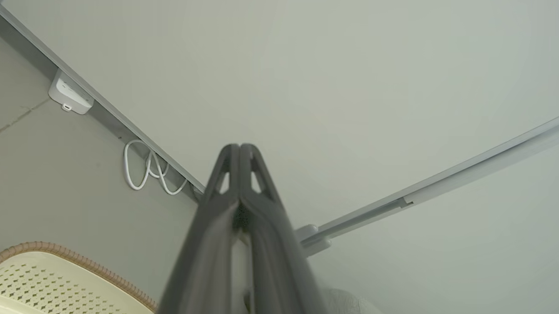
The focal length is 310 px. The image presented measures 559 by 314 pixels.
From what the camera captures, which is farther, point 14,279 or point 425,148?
point 425,148

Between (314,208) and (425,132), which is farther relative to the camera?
(314,208)

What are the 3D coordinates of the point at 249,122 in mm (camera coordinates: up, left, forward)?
(83, 69, 711)

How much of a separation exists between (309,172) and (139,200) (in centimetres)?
43.1

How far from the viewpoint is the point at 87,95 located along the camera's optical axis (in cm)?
67.5

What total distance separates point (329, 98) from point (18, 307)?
661 mm

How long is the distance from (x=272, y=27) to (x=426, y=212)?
0.669 m

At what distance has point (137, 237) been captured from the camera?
0.664 m

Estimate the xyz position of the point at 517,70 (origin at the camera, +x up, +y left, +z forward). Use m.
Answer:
(0.181, -0.497, 0.660)

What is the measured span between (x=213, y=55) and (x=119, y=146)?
1.149ft

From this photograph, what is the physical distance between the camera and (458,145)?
77.3cm

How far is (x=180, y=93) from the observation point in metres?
0.661

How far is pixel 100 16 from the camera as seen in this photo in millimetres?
551

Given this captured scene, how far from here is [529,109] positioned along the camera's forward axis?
0.715 metres

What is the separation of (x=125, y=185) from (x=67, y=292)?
315 mm

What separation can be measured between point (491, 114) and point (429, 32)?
26.3 cm

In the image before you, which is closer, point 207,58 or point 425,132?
point 207,58

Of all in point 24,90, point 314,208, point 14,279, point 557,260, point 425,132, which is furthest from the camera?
point 557,260

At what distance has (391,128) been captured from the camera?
2.421 ft

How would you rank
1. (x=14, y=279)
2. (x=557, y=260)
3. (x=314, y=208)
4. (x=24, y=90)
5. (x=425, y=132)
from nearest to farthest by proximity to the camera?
(x=14, y=279)
(x=24, y=90)
(x=425, y=132)
(x=314, y=208)
(x=557, y=260)

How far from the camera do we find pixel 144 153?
800 millimetres

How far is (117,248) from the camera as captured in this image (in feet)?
1.998

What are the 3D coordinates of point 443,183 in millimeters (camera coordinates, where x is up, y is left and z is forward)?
(-69, -427, 848)
